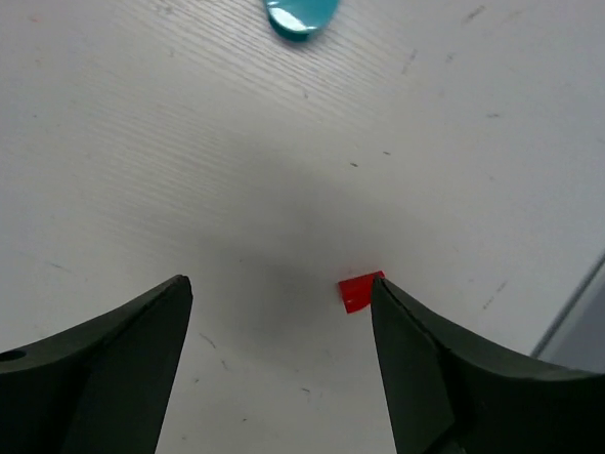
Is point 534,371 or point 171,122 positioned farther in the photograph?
point 171,122

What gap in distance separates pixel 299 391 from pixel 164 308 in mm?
220

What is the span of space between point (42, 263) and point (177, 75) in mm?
157

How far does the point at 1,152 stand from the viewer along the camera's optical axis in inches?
9.65

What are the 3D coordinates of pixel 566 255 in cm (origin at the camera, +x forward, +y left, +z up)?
(28.8, -19.0, -2.1)

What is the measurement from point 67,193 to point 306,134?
0.518 ft

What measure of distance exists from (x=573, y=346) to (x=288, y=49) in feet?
1.03

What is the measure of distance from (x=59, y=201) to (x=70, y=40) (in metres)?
0.10

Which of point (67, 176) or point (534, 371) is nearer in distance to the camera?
point (534, 371)

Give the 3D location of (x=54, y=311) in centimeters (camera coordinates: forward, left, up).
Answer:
(27.8, 17.6, -6.0)

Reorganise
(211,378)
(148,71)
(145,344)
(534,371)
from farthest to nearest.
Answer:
(211,378) → (148,71) → (145,344) → (534,371)

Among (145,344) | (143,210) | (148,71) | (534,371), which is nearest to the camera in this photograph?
(534,371)

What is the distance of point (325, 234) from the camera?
0.27 m

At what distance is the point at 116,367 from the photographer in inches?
3.40

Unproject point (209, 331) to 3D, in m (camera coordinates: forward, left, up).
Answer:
(0.289, 0.068, -0.076)

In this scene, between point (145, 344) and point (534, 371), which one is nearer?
point (534, 371)

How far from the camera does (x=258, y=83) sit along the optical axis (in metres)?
0.24

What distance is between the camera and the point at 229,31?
23.4cm

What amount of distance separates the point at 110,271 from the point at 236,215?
9.7 centimetres

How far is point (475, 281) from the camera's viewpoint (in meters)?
0.29

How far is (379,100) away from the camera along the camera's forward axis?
25.0 centimetres

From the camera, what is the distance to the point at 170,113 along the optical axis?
0.24m

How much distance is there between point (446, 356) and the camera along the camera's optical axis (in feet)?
0.25
